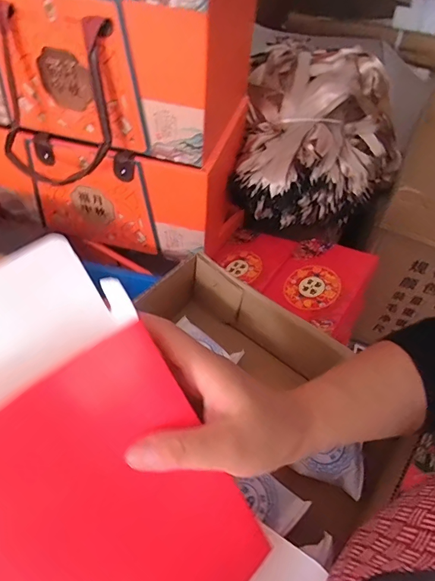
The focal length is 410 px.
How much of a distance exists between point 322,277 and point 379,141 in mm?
290

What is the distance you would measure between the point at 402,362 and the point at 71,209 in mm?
536

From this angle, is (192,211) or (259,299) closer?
(259,299)

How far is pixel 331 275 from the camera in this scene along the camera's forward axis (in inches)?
25.41

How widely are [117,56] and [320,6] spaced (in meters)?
0.910

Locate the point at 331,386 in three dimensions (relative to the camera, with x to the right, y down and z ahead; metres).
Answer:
(0.079, 0.066, 0.281)

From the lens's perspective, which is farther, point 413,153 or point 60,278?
point 413,153

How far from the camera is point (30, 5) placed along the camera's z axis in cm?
45.0

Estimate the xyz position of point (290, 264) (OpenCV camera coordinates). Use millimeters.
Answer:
(123, -43, 684)

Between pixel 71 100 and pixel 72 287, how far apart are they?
393 millimetres

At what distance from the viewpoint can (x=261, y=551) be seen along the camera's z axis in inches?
10.66

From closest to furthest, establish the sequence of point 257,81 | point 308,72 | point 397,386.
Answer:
point 397,386, point 308,72, point 257,81

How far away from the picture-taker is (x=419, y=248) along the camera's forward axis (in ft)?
2.455

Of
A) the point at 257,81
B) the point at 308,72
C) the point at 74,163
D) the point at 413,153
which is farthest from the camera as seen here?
the point at 413,153

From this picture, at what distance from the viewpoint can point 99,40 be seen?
45.4cm

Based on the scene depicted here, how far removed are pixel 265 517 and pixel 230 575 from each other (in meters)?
0.116

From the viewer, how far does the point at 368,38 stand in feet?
3.499

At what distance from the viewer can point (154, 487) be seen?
0.792 feet

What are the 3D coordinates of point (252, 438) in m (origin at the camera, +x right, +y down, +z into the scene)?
(0.020, 0.085, 0.236)

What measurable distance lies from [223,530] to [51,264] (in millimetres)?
194

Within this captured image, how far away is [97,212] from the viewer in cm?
64.1

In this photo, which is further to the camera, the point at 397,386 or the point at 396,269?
the point at 396,269

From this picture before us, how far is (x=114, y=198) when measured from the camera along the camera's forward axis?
610mm
